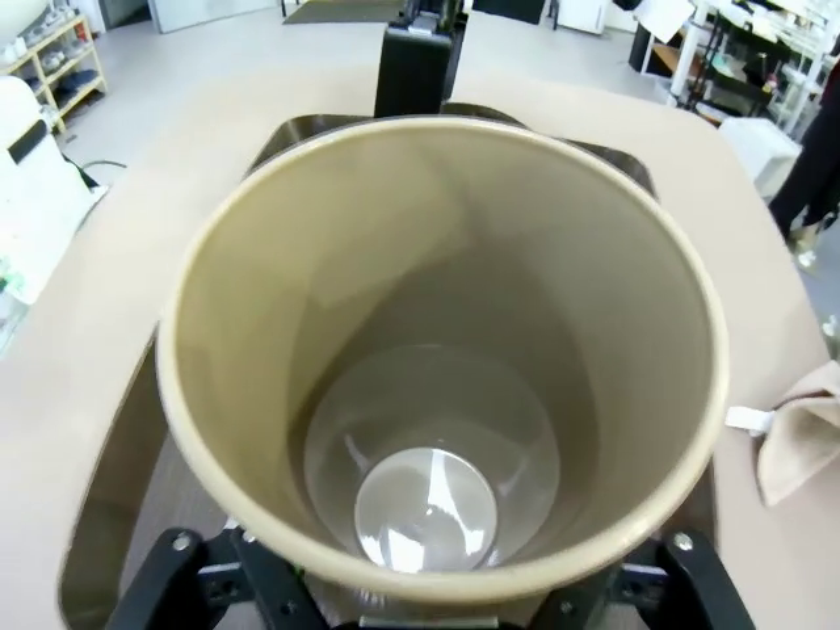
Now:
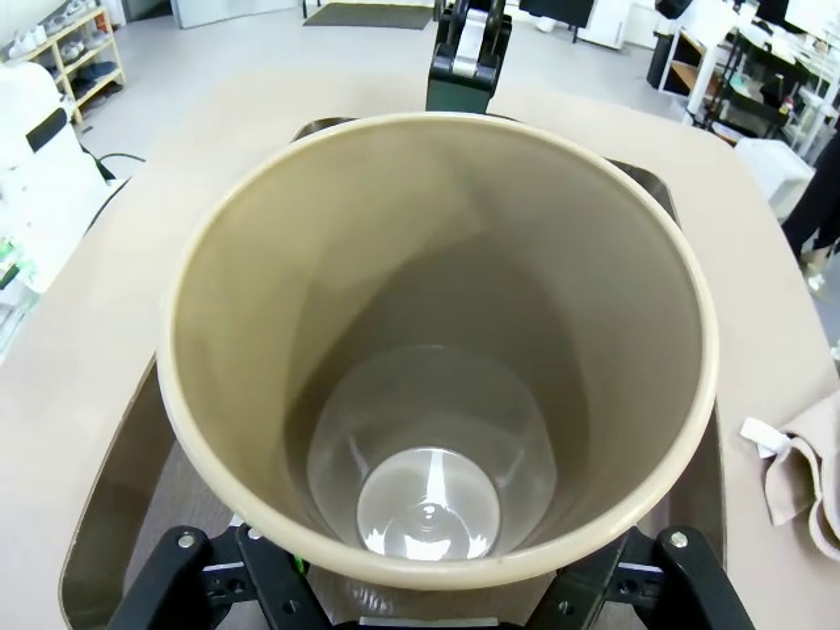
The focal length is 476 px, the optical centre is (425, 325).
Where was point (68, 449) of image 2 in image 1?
[62, 456]
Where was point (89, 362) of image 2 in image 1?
[79, 370]
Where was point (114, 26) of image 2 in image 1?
[94, 34]
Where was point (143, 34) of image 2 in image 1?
[123, 41]
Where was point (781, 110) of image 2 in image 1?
[765, 89]
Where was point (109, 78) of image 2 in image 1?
[91, 86]
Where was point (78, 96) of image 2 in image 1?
[60, 106]
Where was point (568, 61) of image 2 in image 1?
[550, 48]
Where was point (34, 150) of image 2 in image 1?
[16, 162]
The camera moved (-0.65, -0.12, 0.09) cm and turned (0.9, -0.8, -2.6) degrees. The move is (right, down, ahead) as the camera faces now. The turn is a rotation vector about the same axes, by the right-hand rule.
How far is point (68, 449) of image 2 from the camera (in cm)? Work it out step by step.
In image 1: (62, 456)
Lens distortion: too large to triangulate
Depth: about 20.6 cm
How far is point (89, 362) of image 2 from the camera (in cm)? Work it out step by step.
In image 1: (79, 370)
Lens distortion: too large to triangulate
Depth: about 23.9 cm
